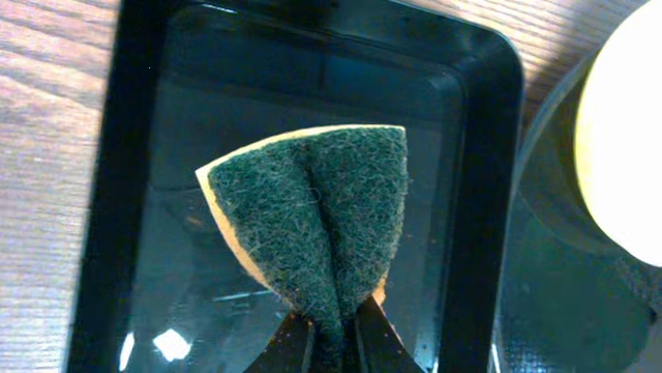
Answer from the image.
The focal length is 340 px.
[request] From where this photo was taken, how far away is the spot at pixel 87,182?
A) 36.8 cm
B) 56.0 cm
C) 24.2 cm
D) 16.0 cm
[reply] D)
[request] From where this photo was taken, how far away is the spot at pixel 591,348?
A) 15.0 cm
B) 23.5 cm
[reply] B)
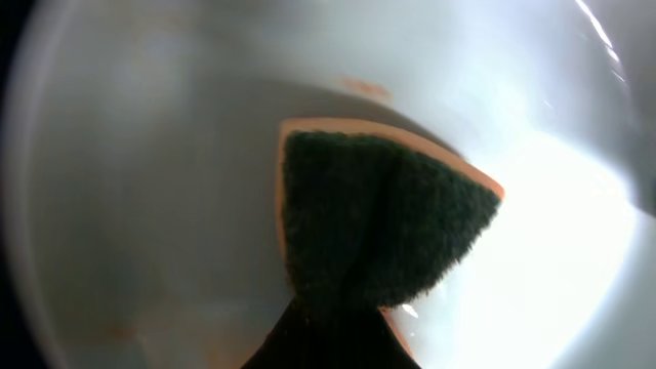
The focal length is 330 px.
[request] From where this photo was taken, how far away is the spot at pixel 280,256?
A) 15.9 cm
B) 10.0 cm
C) 25.4 cm
D) 6.3 cm
[reply] B)
[request] From where this photo was taken, how far away is the spot at pixel 386,86?
A) 5.1 cm
B) 21.2 cm
C) 2.5 cm
D) 10.4 cm
[reply] D)
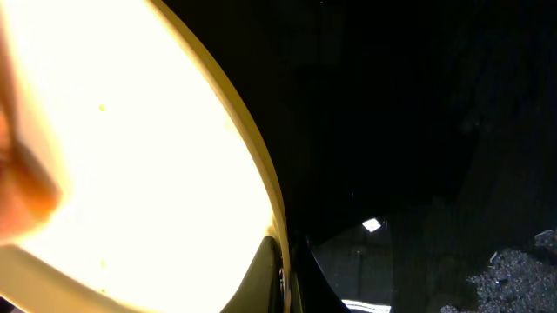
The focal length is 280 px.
[request] From where this photo was taken, how far away is the spot at pixel 271,248?
A) 36.4 cm
B) 17.3 cm
C) 76.9 cm
D) 8.2 cm
[reply] D)
[request] From where this photo was taken, how far away is the spot at pixel 494,146?
A) 6.5 cm
B) 0.8 cm
C) 3.3 cm
D) 1.6 cm
[reply] A)
